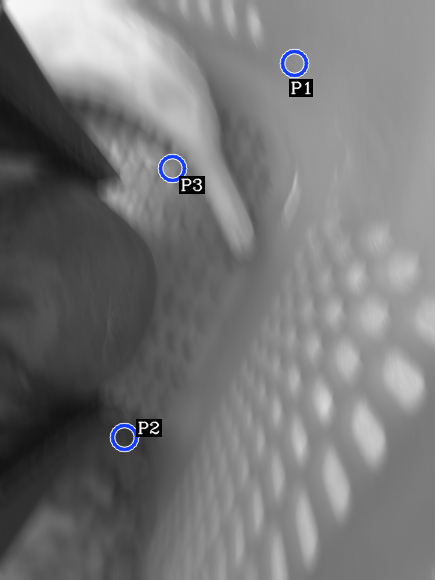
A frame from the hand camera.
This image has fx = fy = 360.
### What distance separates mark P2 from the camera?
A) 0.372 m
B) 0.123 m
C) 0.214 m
B

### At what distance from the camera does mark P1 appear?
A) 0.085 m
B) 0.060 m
A

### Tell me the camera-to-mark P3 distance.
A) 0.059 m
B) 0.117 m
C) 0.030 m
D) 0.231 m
B

